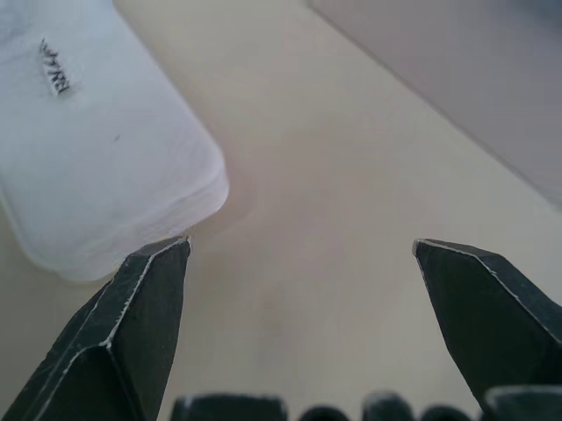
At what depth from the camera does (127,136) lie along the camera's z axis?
155mm

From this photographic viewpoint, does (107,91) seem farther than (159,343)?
Yes

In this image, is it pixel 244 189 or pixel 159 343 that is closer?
pixel 159 343

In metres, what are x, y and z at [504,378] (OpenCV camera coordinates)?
(0.043, 0.032, 0.065)

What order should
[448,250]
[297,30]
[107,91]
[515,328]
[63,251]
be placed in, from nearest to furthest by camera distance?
[515,328]
[448,250]
[63,251]
[107,91]
[297,30]

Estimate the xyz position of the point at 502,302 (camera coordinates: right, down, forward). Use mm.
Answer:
(43, 17, 65)

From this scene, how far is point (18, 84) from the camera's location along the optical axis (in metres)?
0.17

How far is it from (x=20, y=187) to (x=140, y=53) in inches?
3.54

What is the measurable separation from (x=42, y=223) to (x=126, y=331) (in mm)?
101

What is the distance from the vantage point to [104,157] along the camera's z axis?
0.490 feet

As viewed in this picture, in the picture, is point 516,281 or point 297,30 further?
point 297,30

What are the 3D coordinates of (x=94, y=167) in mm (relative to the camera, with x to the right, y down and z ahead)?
(-78, -19, 147)

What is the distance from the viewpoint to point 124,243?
14.1cm

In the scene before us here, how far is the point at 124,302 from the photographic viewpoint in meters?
0.06

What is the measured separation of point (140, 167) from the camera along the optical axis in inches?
5.86

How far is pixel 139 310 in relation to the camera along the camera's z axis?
2.54 inches

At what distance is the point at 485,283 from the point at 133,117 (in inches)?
6.01

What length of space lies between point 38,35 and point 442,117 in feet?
0.76

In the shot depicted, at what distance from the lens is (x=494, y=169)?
192 millimetres

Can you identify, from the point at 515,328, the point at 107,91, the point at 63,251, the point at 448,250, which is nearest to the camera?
the point at 515,328

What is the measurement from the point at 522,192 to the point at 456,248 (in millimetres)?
138

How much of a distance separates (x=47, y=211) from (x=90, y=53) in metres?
0.09

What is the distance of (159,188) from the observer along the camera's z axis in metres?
0.15
